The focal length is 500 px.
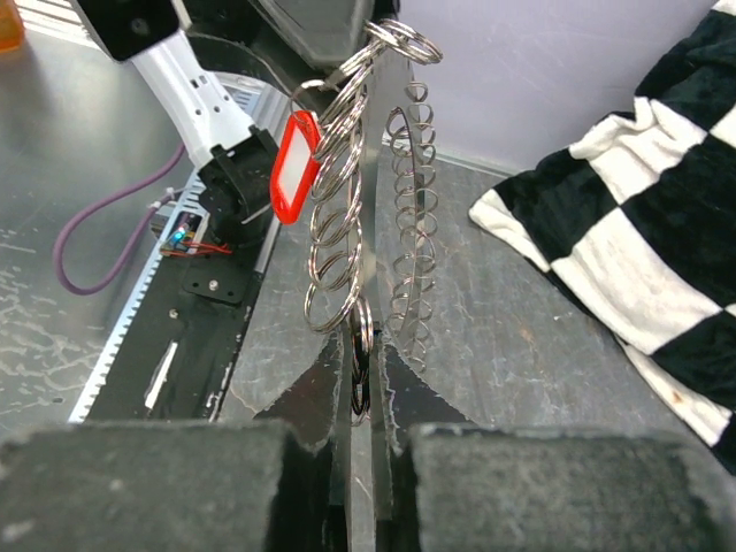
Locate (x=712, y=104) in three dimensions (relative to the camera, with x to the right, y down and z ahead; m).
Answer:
(0.368, -0.184, 0.526)

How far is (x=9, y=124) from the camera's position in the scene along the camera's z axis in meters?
0.621

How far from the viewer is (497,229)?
2.286 feet

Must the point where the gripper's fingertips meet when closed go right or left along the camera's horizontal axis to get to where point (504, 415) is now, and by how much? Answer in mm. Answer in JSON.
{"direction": "right", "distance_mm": 156}

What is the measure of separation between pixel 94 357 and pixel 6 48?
48.6 cm

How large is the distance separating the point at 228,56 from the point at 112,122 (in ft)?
1.686

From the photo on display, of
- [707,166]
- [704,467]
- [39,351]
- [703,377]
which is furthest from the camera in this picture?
[703,377]

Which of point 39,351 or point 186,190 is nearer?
point 39,351

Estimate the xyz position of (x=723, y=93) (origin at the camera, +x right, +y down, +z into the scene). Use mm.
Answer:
(374, -192, 518)

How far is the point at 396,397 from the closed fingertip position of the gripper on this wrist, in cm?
6.0

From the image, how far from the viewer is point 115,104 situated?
67.7 centimetres

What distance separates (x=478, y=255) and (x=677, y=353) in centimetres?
26.6

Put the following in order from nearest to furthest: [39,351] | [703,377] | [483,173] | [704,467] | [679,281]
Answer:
1. [704,467]
2. [39,351]
3. [679,281]
4. [703,377]
5. [483,173]

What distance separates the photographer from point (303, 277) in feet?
1.969

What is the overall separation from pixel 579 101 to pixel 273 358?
0.575 meters

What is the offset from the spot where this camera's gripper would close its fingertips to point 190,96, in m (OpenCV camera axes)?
(-0.164, -0.184, 0.311)

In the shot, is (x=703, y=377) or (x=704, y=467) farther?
(x=703, y=377)

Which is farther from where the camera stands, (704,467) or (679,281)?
(679,281)

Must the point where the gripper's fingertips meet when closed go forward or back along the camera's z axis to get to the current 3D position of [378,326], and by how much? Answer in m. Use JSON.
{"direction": "back", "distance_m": 0.022}

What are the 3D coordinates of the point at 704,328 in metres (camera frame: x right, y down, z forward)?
(0.384, 0.060, 0.562)

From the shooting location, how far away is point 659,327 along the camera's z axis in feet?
1.933

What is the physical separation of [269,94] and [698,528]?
0.797m

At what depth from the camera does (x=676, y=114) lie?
0.554 m

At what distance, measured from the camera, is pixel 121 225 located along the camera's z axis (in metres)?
0.581

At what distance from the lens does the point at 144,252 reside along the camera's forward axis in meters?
0.570

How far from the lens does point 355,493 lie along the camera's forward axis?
0.282 ft

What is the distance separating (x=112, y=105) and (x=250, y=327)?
382mm
